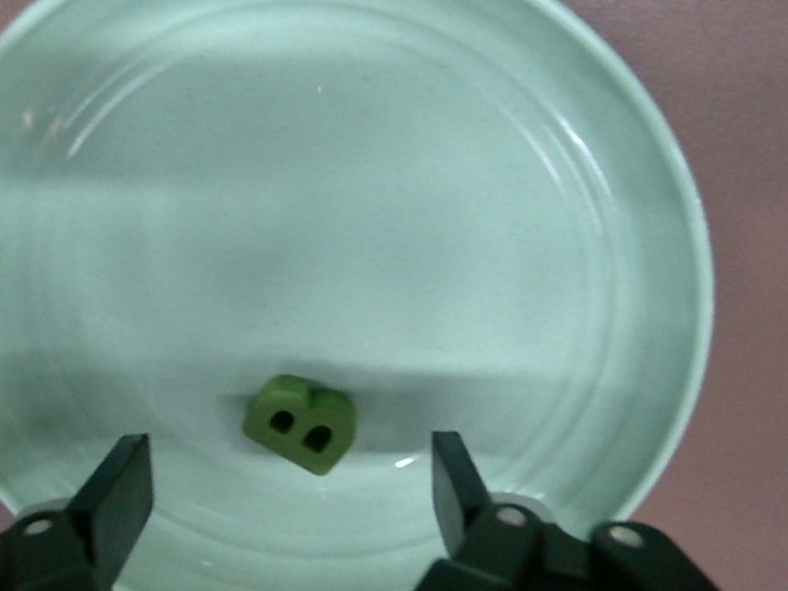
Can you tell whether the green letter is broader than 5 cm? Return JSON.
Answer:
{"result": false}
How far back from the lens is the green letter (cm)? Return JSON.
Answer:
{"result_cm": 16.2}
